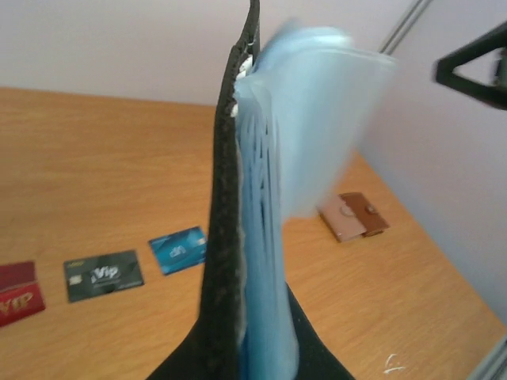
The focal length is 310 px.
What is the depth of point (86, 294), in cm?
35.6
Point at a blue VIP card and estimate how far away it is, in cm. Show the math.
Pixel: (178, 251)
Endpoints: (174, 232), (186, 268)
Span in the image = sqrt((186 - 174)^2 + (268 - 232)^2) = 38 px
Physical span: about 5.7 cm
Depth = focal length * physical span / span in the image = 310 * 5.7 / 38 = 46.5 cm
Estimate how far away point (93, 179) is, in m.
0.463
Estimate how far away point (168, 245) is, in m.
0.443
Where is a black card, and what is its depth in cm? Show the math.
Pixel: (103, 275)
Endpoints: (99, 255), (106, 293)
Span in the image = sqrt((106 - 99)^2 + (293 - 255)^2) = 39 px
Physical span: about 4.9 cm
Depth = focal length * physical span / span in the image = 310 * 4.9 / 39 = 38.9 cm
